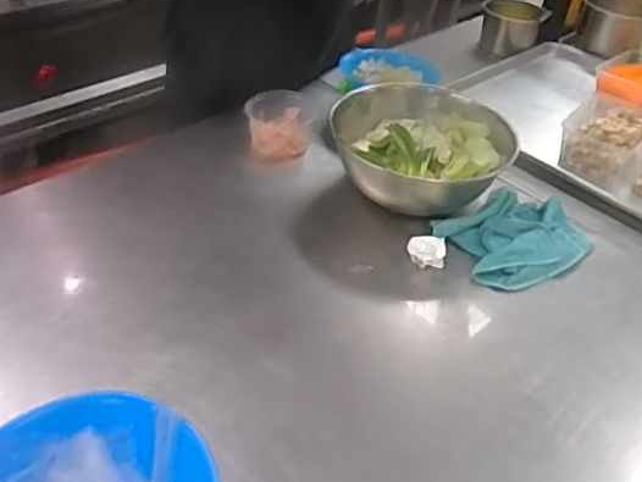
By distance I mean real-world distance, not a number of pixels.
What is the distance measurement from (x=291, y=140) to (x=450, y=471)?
586 mm

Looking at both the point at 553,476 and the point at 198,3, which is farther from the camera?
the point at 198,3

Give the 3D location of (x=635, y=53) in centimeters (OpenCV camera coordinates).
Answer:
(64.8, -39.0, 138.5)

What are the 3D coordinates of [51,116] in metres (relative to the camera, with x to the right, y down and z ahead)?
(-0.797, -0.369, 1.961)

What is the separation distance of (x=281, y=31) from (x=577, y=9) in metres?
0.79

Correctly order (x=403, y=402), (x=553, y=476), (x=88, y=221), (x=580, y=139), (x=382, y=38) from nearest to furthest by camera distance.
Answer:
(x=553, y=476) → (x=403, y=402) → (x=88, y=221) → (x=580, y=139) → (x=382, y=38)

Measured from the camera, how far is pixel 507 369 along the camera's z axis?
2.589 ft

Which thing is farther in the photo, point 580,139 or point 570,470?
point 580,139

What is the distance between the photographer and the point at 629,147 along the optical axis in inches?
42.31

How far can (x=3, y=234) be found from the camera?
0.90 meters

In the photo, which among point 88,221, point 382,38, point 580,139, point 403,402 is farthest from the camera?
point 382,38

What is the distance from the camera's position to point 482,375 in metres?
0.79

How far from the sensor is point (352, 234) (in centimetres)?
95.3

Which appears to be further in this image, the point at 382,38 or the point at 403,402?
the point at 382,38

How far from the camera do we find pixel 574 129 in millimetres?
1109

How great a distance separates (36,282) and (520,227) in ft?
2.10

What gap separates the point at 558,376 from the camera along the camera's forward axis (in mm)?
779

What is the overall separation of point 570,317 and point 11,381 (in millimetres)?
647

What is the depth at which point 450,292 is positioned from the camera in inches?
34.77

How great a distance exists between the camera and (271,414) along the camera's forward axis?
74.2cm

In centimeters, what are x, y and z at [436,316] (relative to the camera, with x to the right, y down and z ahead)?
(14.0, 9.0, 85.4)

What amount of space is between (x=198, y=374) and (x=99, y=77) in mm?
1458

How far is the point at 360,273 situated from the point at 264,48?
0.42 metres
